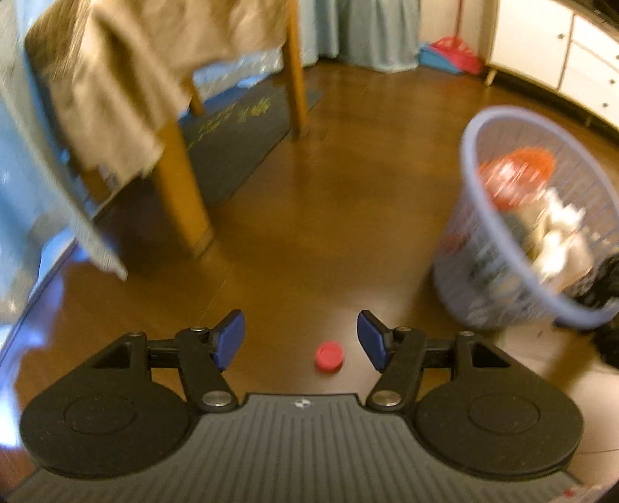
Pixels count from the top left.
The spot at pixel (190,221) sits forty centimetres from the camera.
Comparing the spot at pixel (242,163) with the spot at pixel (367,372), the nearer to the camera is the spot at pixel (367,372).
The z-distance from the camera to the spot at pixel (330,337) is thirty-five centimetres.
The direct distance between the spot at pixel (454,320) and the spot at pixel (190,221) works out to forty centimetres.
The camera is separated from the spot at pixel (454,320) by thirty-five centimetres.
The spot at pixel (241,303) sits thirty-nine centimetres from the camera.
